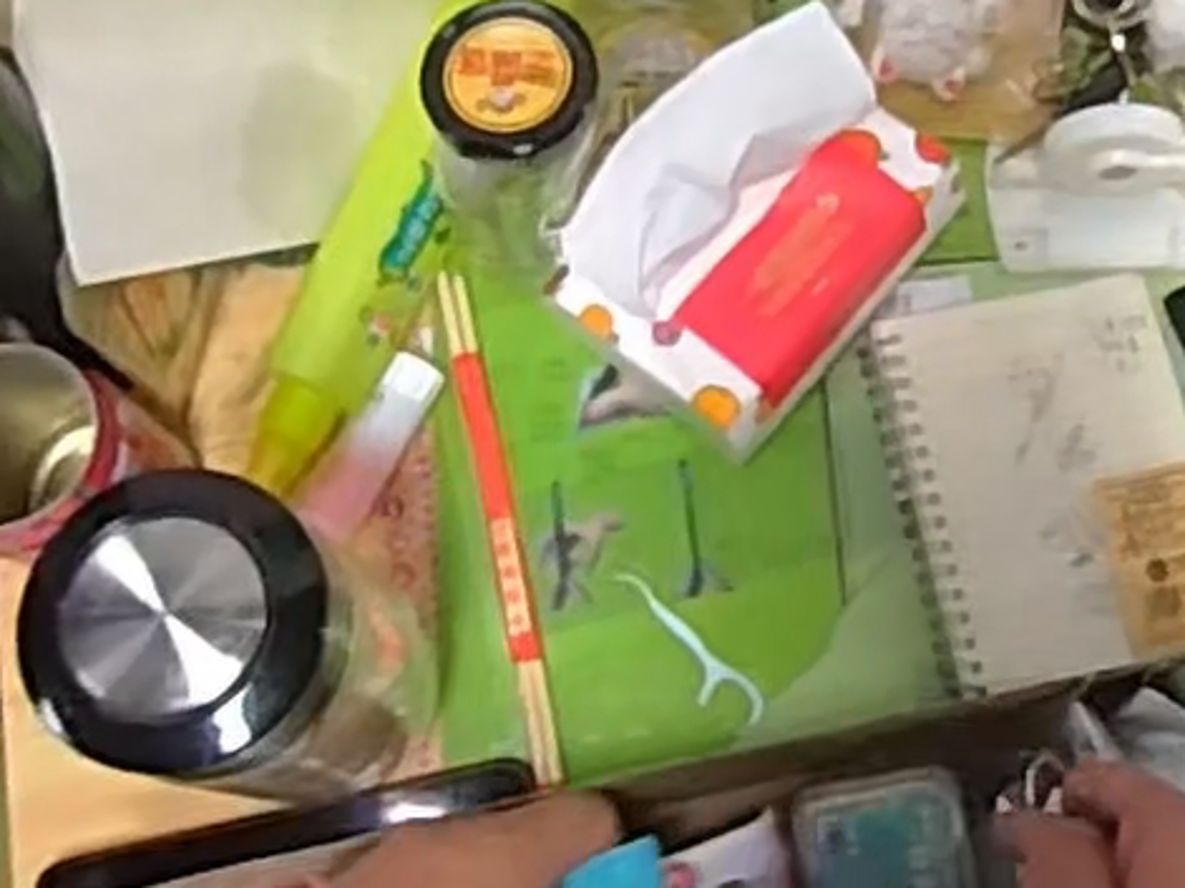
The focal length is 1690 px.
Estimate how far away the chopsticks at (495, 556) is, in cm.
59.7
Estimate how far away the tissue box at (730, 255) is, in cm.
58.0
